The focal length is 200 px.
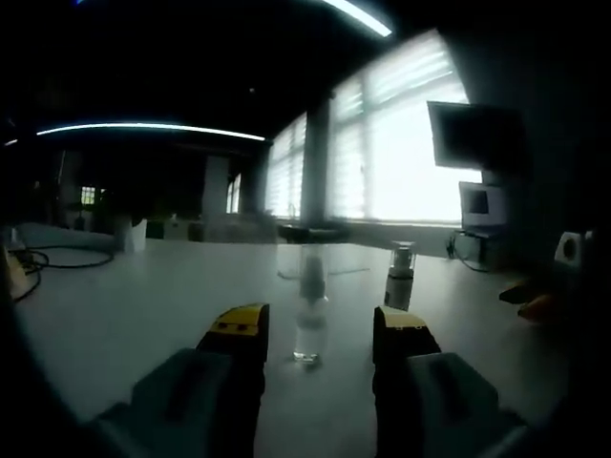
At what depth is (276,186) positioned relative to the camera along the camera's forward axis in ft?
12.796

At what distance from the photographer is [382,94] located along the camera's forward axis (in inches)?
67.30

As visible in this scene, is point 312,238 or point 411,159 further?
point 312,238

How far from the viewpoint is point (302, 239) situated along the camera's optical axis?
1.975 m

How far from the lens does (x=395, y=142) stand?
161.4 cm

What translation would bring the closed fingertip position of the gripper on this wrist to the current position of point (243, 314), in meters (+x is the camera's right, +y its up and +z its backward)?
(-0.033, 0.000, 0.029)

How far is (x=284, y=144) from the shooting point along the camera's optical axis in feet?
12.429

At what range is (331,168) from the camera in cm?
244.1

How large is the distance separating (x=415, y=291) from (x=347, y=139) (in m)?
2.112

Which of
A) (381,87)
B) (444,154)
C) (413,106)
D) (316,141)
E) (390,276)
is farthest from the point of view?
(316,141)

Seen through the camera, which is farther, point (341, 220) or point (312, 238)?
point (341, 220)

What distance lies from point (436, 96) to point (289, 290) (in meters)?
1.745

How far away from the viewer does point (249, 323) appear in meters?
0.087

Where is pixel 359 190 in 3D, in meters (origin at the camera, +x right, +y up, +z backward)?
(0.488, 0.302, -2.016)

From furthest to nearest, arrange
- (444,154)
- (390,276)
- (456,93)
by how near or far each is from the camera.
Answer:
1. (456,93)
2. (444,154)
3. (390,276)

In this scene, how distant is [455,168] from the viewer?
0.759 meters

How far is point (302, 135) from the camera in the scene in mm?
3166

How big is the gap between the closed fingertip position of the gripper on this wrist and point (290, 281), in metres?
0.336

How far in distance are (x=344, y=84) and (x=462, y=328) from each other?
2.855 m

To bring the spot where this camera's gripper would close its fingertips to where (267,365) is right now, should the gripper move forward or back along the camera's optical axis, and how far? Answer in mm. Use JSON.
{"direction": "forward", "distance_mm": 27}

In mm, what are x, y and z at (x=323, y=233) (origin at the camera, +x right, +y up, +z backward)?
(108, -125, -1882)

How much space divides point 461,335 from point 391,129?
72.95 inches

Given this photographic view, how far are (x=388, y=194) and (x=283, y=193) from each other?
7.456ft

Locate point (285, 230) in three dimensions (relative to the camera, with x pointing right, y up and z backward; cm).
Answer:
(-30.5, -12.5, -239.1)

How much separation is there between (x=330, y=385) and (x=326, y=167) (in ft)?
8.279

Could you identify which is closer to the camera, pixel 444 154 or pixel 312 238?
pixel 444 154

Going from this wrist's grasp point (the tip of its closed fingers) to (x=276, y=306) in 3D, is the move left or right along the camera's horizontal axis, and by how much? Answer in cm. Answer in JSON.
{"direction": "left", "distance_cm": 5.4}
